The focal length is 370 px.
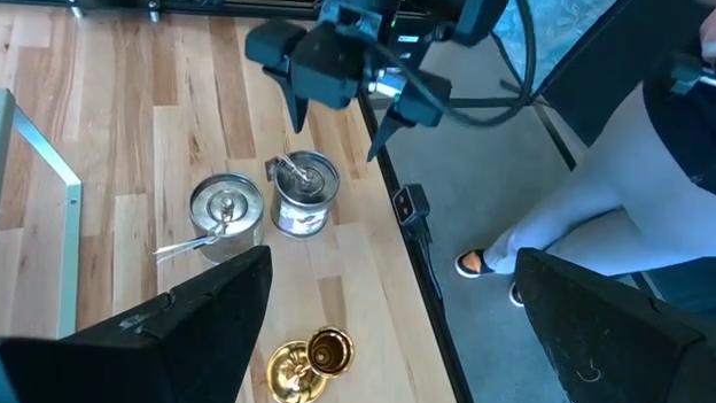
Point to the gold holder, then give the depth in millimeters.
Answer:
[308,363], 414 millimeters

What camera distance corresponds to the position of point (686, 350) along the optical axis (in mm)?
56

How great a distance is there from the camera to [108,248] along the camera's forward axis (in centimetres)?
42.8

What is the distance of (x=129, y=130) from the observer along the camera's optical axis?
508mm

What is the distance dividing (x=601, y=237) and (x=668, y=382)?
3.579 feet

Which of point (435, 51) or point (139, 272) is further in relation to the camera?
point (435, 51)

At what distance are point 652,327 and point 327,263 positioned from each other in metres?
0.44

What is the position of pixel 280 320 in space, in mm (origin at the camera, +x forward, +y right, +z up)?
(439, -92, -142)

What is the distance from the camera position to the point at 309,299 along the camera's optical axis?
459mm

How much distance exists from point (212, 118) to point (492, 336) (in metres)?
1.33

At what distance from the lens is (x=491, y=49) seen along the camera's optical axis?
7.964 ft

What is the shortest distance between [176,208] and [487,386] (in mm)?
1303

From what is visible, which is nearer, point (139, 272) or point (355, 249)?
point (139, 272)

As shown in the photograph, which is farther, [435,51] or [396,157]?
[435,51]

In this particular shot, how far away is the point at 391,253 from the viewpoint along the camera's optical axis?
520 millimetres

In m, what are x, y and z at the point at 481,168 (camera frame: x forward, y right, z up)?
(1.869, 0.622, 0.167)

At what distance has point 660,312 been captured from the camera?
67mm

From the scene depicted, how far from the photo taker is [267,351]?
1.374 feet
